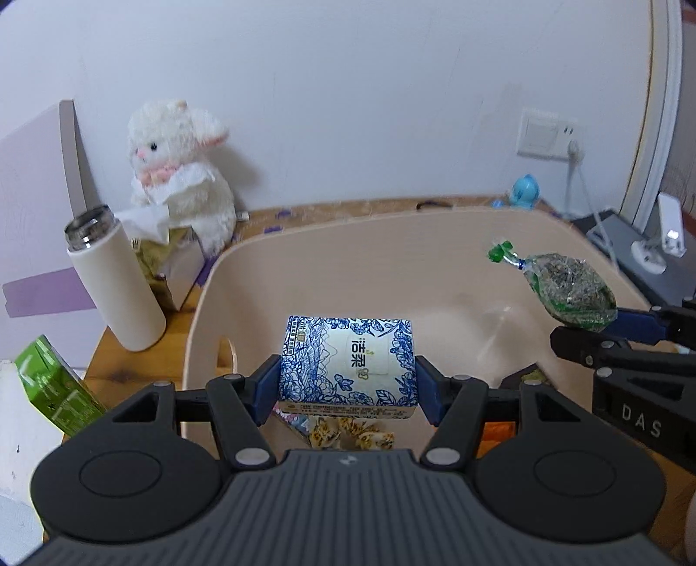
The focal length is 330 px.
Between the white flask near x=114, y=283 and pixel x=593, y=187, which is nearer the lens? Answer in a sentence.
It looks like the white flask near x=114, y=283 is nearer.
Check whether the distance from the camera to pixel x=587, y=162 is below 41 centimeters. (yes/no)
no
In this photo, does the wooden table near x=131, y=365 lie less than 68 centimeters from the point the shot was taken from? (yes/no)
yes
